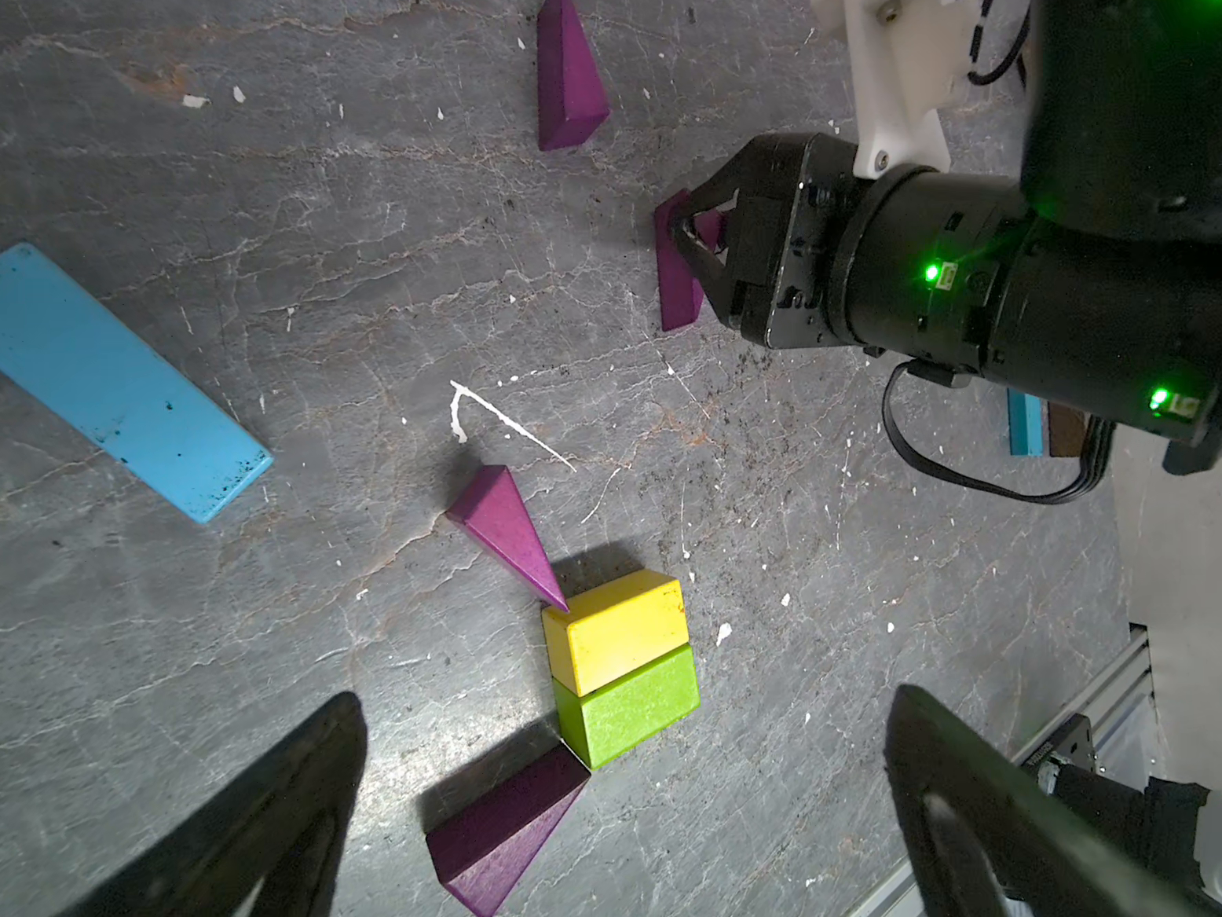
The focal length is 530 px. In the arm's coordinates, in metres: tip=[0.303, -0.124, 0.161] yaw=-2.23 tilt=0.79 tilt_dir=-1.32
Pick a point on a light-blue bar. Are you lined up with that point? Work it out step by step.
Light-blue bar: at (12, 309)
Where the gripper would land if it went straight down: (444, 598)
Offset right in the picture ≈ -0.126 m
Offset up in the picture ≈ 0.088 m
Picture right, in the arm's axes = (cos(yaw), sin(yaw)) = (cos(-2.23), sin(-2.23)) = (-0.612, -0.790)
Picture up, in the arm's axes = (-sin(yaw), cos(yaw)) = (0.790, -0.612)
Move = offset right × picture right + offset up × picture up = -0.126 × (-0.612, -0.790) + 0.088 × (0.790, -0.612) = (0.147, 0.046) m
Goal = tip + move = (0.303, -0.124) + (0.147, 0.046) = (0.450, -0.078) m
Length of the move = √(0.147² + 0.046²) = 0.154 m
Lined up (within 0.02 m)? 0.154 ≥ 0.02, so no
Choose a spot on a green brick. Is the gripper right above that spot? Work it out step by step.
Green brick: at (636, 706)
Where the gripper would land if it went straight down: (444, 598)
Offset right in the picture ≈ 0.078 m
Offset up in the picture ≈ -0.046 m
Picture right, in the arm's axes = (cos(yaw), sin(yaw)) = (cos(-2.23), sin(-2.23)) = (-0.612, -0.790)
Picture up, in the arm's axes = (-sin(yaw), cos(yaw)) = (0.790, -0.612)
Move = offset right × picture right + offset up × picture up = 0.078 × (-0.612, -0.790) + (-0.046) × (0.790, -0.612) = (-0.084, -0.033) m
Goal = tip + move = (0.303, -0.124) + (-0.084, -0.033) = (0.219, -0.157) m
Length of the move = √((-0.084)² + (-0.033)²) = 0.090 m
Lined up (within 0.02 m)? 0.090 ≥ 0.02, so no
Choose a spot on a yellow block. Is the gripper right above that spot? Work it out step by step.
Yellow block: at (625, 623)
Where the gripper would land if it went straight down: (444, 598)
Offset right in the picture ≈ 0.070 m
Offset up in the picture ≈ -0.012 m
Picture right, in the arm's axes = (cos(yaw), sin(yaw)) = (cos(-2.23), sin(-2.23)) = (-0.612, -0.790)
Picture up, in the arm's axes = (-sin(yaw), cos(yaw)) = (0.790, -0.612)
Move = offset right × picture right + offset up × picture up = 0.070 × (-0.612, -0.790) + (-0.012) × (0.790, -0.612) = (-0.052, -0.048) m
Goal = tip + move = (0.303, -0.124) + (-0.052, -0.048) = (0.251, -0.172) m
Length of the move = √((-0.052)² + (-0.048)²) = 0.071 m
Lined up (within 0.02 m)? 0.071 ≥ 0.02, so no
